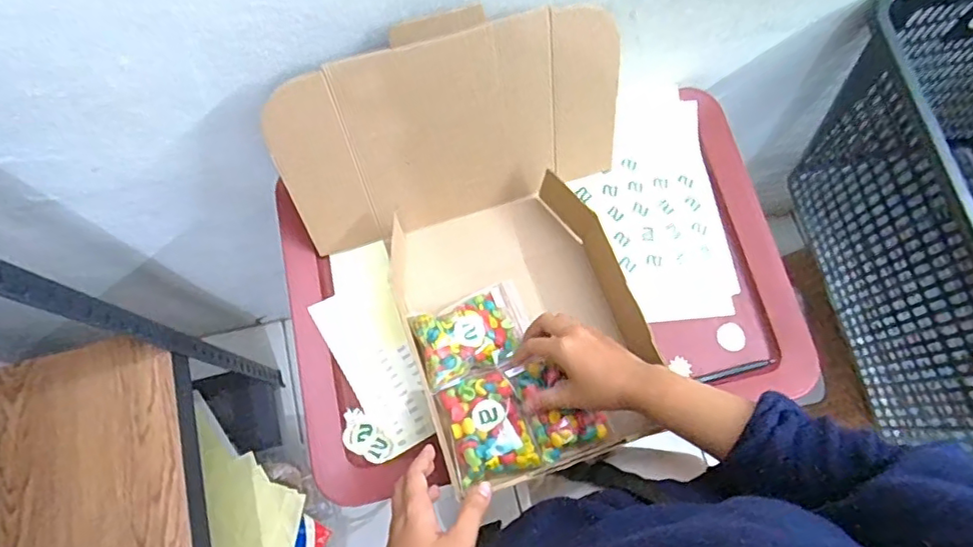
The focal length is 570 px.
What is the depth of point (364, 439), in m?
0.555
